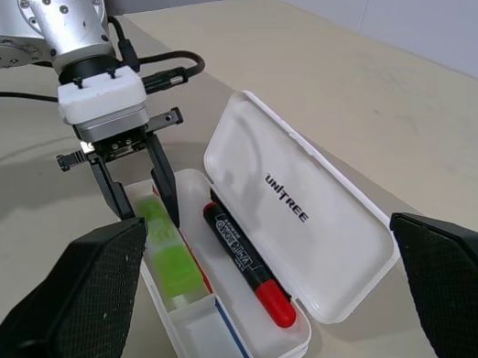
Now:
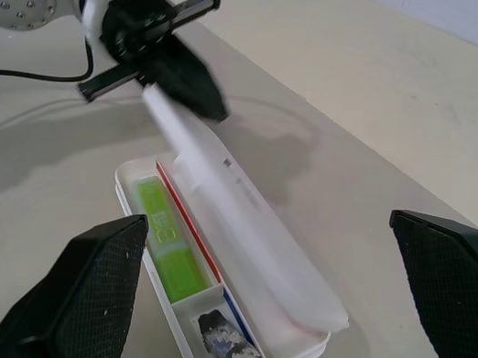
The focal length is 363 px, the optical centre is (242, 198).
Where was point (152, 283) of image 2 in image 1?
[151, 295]
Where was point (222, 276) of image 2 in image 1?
[213, 286]
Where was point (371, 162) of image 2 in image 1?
[349, 177]
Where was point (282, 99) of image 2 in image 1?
hidden
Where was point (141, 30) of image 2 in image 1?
moved
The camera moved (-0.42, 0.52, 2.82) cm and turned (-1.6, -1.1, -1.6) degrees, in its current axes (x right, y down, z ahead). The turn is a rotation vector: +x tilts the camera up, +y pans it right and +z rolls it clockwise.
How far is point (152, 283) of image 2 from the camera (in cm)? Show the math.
In image 1: (151, 295)
Lens distortion: small
With the camera's turn undone = (151, 295) rotated by (1.6, 1.1, 1.6) degrees = (156, 281)
Disparity in x = 156 - 152 = 4 px, too small to triangulate
Depth ≈ 24.7 cm
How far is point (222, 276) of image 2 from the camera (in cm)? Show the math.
In image 1: (213, 286)
Lens distortion: small
With the camera's turn undone = (213, 286) rotated by (1.6, 1.1, 1.6) degrees = (218, 274)
Disparity in x = 218 - 222 = -4 px, too small to triangulate
Depth ≈ 25.5 cm
